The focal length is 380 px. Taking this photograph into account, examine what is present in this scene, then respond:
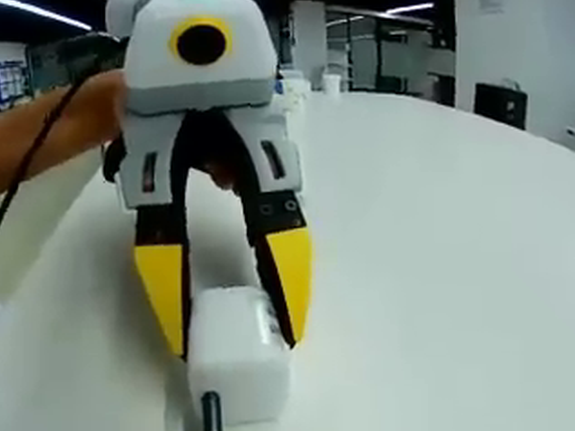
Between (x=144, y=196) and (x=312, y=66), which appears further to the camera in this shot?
(x=312, y=66)

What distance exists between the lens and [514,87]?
97.95 inches

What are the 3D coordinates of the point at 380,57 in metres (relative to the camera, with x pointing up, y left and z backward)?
(3.103, -1.888, -6.909)

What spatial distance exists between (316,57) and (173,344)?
8.17 meters

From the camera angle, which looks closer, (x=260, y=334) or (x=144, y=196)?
(x=260, y=334)

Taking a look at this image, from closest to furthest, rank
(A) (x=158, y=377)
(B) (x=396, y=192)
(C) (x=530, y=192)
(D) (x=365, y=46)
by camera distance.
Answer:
(A) (x=158, y=377) < (B) (x=396, y=192) < (C) (x=530, y=192) < (D) (x=365, y=46)

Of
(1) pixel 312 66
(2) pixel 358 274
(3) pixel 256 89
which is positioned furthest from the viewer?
(1) pixel 312 66

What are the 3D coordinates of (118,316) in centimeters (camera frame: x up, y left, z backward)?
(-5.4, 9.1, -18.9)

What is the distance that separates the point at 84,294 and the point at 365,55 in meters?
7.72

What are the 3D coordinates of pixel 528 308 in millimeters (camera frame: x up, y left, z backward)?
(-51, -160, -209)

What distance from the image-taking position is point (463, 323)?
19.5 cm

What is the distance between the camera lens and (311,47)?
7.48 metres

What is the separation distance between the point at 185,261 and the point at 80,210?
23.0cm

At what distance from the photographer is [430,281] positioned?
235mm

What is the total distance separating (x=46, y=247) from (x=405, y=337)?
0.27 metres

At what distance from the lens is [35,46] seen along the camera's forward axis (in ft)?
18.72

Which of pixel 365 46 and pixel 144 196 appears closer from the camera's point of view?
pixel 144 196

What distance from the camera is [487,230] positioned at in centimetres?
31.8

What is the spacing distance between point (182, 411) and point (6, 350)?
108 millimetres

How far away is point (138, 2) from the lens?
6.77 inches

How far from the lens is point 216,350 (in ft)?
0.42

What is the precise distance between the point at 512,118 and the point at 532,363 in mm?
2789

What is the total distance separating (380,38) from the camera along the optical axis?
6.73 m
